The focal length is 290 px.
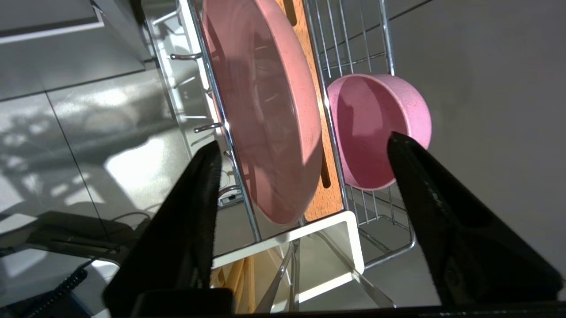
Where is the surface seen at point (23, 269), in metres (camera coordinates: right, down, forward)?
(-0.471, 0.195, 0.517)

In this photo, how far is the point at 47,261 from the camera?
0.53 meters

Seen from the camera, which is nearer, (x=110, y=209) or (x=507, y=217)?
(x=507, y=217)

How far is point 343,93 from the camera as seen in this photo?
35.0 centimetres

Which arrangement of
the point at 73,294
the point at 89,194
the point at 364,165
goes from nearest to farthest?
the point at 364,165 → the point at 73,294 → the point at 89,194

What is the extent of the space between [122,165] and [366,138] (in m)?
0.68

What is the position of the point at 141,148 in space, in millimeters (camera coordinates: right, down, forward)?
(-382, -36, 774)

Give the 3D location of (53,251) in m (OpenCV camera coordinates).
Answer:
(-0.428, 0.167, 0.530)

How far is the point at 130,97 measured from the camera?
29.73 inches

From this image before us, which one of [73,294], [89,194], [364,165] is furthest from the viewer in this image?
[89,194]

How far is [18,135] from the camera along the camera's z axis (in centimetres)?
70.5

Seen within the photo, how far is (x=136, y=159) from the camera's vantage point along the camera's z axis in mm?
775

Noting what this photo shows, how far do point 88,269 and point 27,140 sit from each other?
0.41 m

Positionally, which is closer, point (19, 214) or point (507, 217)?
point (507, 217)

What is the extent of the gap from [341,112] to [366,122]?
0.04 metres

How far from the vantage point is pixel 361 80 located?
0.32 metres

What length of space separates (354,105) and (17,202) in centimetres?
85.8

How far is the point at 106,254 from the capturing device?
55.7cm

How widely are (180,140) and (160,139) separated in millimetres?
53

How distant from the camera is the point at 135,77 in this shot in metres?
0.76

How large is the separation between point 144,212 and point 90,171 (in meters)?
0.17

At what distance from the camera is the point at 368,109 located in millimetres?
329

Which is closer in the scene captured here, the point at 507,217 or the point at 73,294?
the point at 507,217
